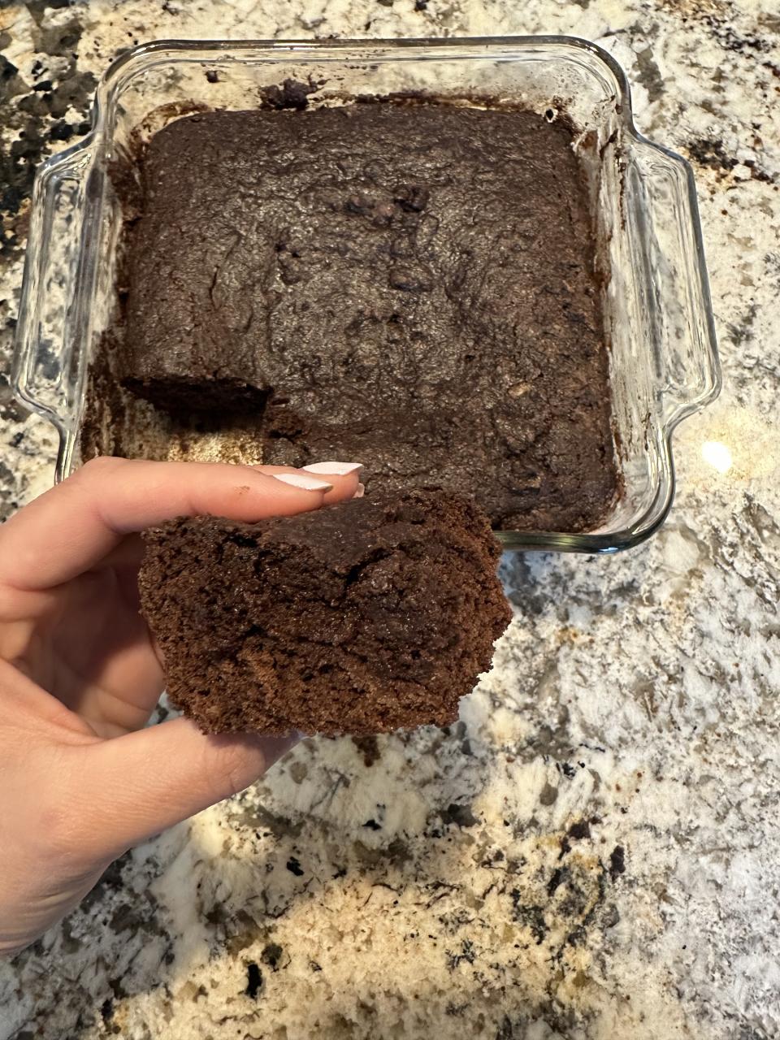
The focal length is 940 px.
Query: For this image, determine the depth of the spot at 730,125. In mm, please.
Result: 437 millimetres
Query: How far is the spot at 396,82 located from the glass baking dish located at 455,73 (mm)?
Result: 24 millimetres
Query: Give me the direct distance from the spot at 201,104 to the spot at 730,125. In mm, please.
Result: 240 millimetres
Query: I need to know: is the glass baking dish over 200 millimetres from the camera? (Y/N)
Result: Y
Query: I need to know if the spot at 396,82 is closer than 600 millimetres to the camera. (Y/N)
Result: Y
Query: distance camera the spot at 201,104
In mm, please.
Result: 388 millimetres
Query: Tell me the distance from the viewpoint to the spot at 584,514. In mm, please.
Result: 346 millimetres
